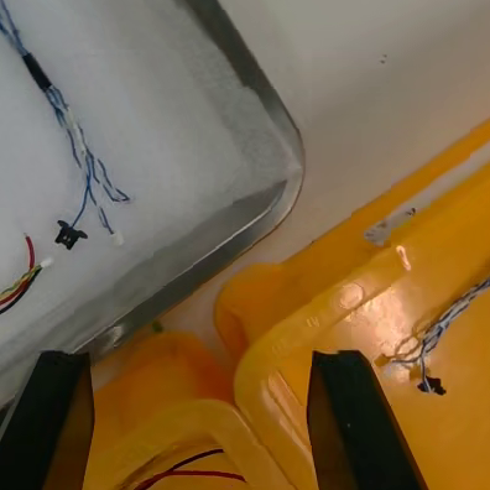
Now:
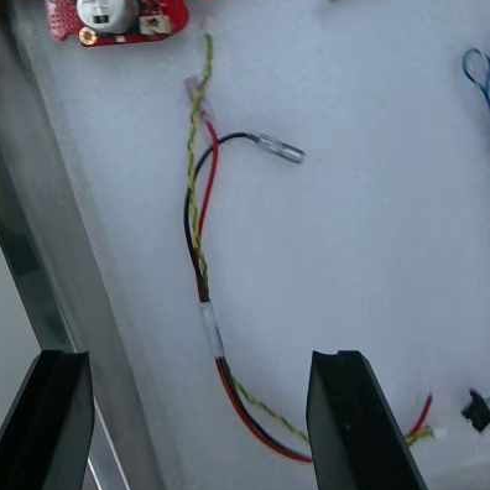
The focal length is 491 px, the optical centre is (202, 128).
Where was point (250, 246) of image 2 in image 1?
out of view
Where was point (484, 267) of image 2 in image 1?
[25, 122]
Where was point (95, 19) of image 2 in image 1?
out of view
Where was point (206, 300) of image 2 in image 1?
out of view
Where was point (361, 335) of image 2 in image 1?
out of view
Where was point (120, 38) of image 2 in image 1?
out of view
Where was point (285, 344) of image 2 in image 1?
out of view
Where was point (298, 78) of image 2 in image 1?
out of view
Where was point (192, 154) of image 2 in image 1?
out of view
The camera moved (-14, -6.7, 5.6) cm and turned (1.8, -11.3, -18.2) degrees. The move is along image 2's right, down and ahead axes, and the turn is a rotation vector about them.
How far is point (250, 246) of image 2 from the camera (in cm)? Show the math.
In image 1: out of view, so can't triangulate
Depth by eye ≈ 18.6 cm
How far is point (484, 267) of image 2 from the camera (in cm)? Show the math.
In image 1: (25, 122)
Lens distortion: small
Corrected for the turn = (25, 122) rotated by (-1.8, 11.3, 18.2) degrees = (135, 100)
Shift in x = 135 − 484 = -349 px
Pixels from centre = 135 − 202 = -67 px
Depth = (focal length × move right − pixels from centre × move ahead) ÷ shift = (491 × (-14) − (-67) × 5.6) ÷ (-349) = (-6874 − (-375.2)) ÷ (-349) = -6498.8 ÷ (-349) = 18.6 cm
